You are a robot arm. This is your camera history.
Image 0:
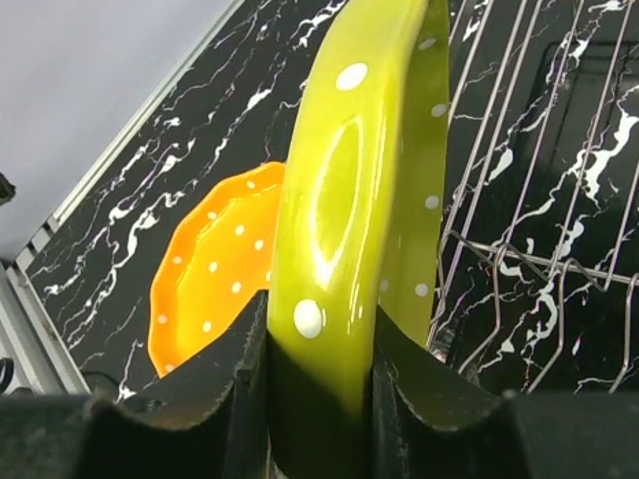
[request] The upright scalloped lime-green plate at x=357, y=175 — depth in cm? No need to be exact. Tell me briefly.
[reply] 10 cm.
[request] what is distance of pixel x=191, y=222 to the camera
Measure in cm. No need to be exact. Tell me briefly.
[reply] Maybe 43 cm.
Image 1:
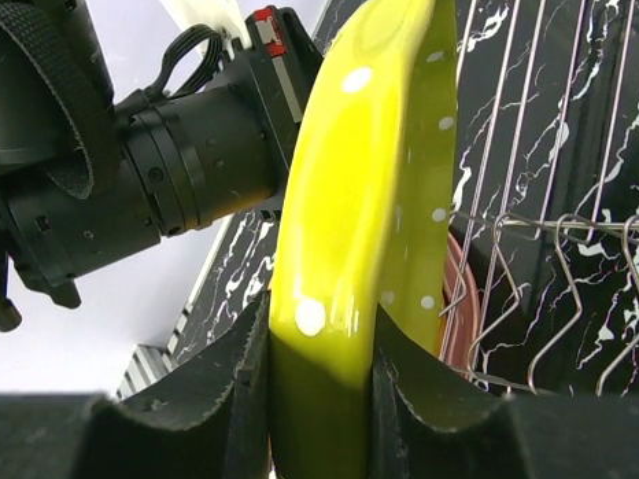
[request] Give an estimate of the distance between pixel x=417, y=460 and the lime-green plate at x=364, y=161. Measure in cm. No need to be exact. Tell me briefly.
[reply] About 6 cm, straight-line.
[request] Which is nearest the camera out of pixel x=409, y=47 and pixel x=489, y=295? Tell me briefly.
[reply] The closer one is pixel x=409, y=47.
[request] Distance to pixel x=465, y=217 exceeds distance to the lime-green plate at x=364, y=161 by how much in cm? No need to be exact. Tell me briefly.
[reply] It's 27 cm deeper.
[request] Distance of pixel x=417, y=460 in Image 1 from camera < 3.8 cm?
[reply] Nope.
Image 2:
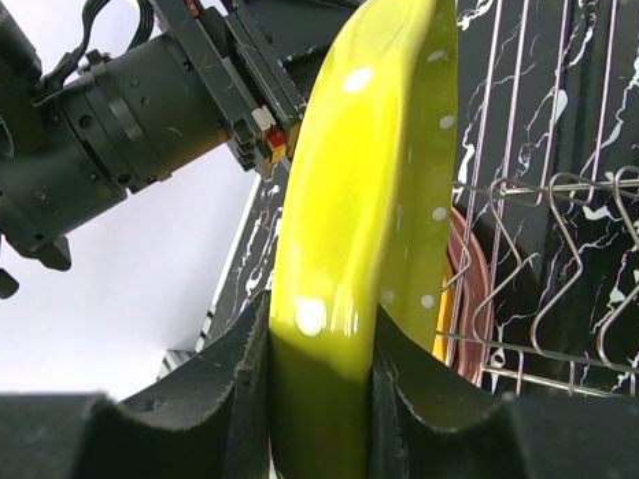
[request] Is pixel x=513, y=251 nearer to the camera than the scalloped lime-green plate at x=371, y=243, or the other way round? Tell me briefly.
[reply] The scalloped lime-green plate at x=371, y=243, it seems.
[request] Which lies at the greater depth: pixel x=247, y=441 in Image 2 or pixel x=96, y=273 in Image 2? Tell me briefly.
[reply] Probably pixel x=96, y=273 in Image 2.
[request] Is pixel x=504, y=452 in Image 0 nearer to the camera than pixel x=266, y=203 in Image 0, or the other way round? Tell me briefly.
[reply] Pixel x=504, y=452 in Image 0 is nearer the lens.
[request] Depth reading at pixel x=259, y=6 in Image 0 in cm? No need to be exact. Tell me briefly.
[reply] Pixel x=259, y=6 in Image 0 sits about 55 cm away.
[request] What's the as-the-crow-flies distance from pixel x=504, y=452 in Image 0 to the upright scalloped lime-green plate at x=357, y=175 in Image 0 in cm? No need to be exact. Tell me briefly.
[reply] Close to 7 cm.
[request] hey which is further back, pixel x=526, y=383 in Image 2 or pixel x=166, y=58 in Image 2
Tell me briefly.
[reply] Pixel x=526, y=383 in Image 2, I'd say.
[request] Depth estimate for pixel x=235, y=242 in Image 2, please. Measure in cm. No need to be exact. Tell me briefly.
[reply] Estimated at 66 cm.
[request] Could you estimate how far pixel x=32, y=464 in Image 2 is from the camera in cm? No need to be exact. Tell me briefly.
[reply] I'd estimate 3 cm.
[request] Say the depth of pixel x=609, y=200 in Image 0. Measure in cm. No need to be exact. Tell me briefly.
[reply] About 34 cm from the camera.
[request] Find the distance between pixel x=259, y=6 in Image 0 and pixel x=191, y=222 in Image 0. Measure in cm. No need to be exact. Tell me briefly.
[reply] It comes to 26 cm.
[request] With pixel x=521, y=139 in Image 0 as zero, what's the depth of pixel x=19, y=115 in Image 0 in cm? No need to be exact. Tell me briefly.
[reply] Around 20 cm deeper.
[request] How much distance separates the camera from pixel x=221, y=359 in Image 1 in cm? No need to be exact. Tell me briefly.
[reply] Roughly 10 cm.
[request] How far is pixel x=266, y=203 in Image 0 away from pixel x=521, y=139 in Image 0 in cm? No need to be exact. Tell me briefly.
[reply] About 19 cm.
